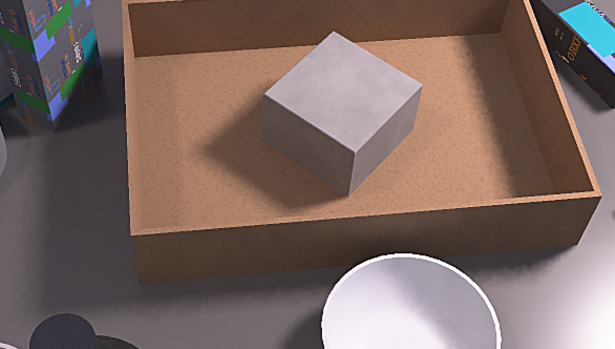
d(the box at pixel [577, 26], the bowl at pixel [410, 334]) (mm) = 368
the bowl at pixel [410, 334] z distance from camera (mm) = 799
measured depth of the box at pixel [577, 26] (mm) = 968
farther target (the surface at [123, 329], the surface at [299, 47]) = surface at [299, 47]
